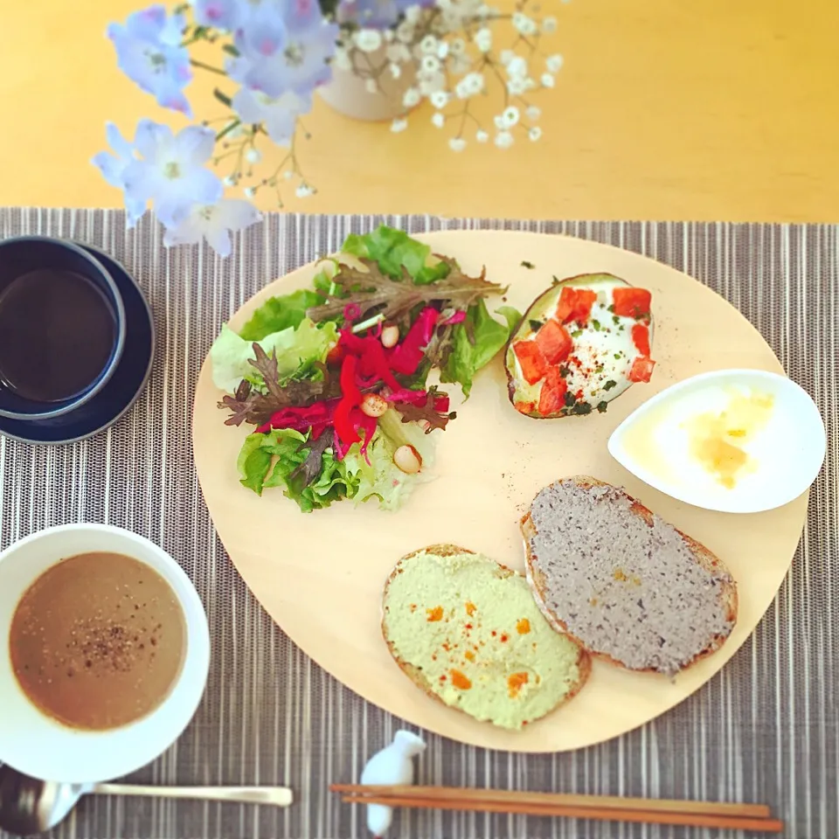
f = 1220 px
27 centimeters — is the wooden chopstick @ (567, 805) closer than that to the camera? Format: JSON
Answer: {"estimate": false}
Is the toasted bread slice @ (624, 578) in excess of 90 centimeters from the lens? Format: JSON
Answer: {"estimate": false}
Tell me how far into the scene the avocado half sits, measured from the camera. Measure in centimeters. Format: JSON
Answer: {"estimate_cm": 61.0}
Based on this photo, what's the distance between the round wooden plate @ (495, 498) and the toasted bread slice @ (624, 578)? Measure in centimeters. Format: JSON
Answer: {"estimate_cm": 7.7}
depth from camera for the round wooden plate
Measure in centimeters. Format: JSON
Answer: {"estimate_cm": 62.3}
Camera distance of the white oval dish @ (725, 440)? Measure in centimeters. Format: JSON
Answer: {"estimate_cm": 61.6}
